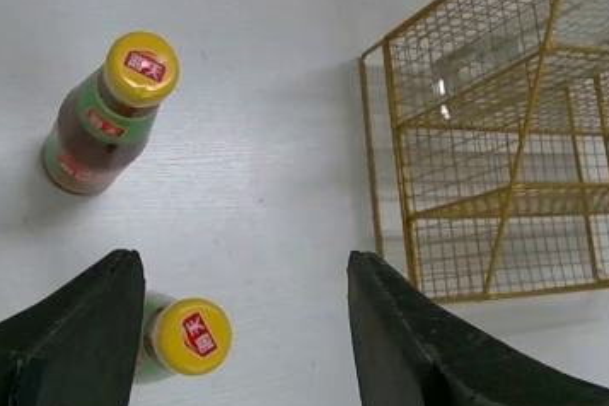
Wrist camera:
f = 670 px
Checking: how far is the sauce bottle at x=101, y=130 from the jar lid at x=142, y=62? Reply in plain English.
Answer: The actual distance between the sauce bottle at x=101, y=130 and the jar lid at x=142, y=62 is close to 59 millimeters.
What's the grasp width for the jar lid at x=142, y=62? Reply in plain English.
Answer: The jar lid at x=142, y=62 is roughly 33 millimeters across.
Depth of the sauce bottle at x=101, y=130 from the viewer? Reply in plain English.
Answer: The sauce bottle at x=101, y=130 lies at roughly 343 millimeters from the camera.
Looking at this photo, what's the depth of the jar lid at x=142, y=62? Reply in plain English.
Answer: The z-distance from the camera to the jar lid at x=142, y=62 is 299 millimeters.
